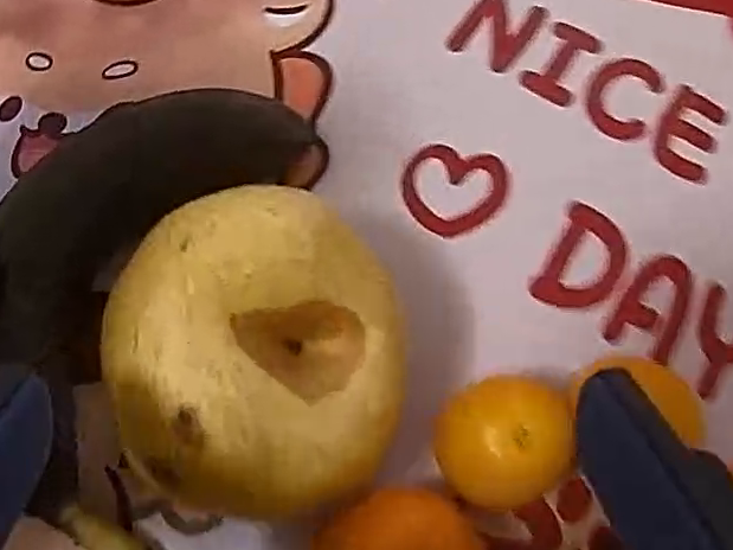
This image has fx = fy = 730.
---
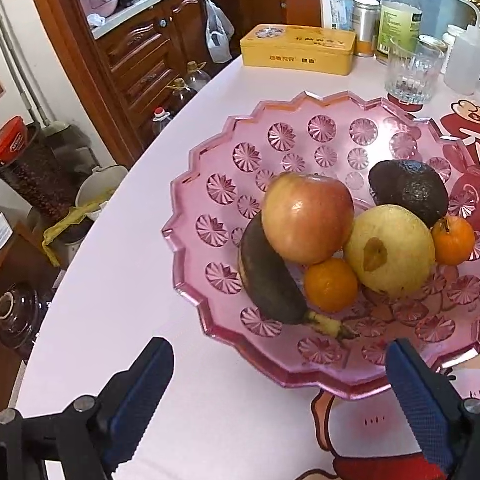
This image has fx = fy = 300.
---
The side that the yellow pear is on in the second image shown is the right.
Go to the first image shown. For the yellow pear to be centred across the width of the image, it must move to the right.
